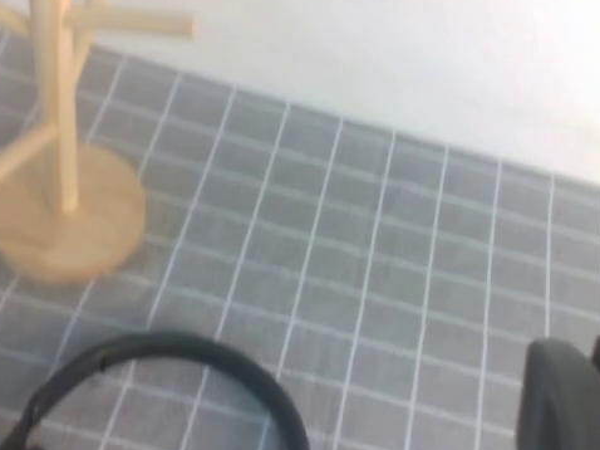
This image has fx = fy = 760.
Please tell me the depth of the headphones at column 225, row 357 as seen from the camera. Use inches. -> approximately 20.1 in
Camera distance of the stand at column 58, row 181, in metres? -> approximately 0.519 m
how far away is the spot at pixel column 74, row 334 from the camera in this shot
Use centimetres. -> approximately 51.2 cm
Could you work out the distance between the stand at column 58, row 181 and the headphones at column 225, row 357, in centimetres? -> approximately 16.5 cm
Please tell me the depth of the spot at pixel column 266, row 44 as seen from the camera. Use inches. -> approximately 25.5 in
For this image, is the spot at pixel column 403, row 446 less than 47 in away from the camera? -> yes
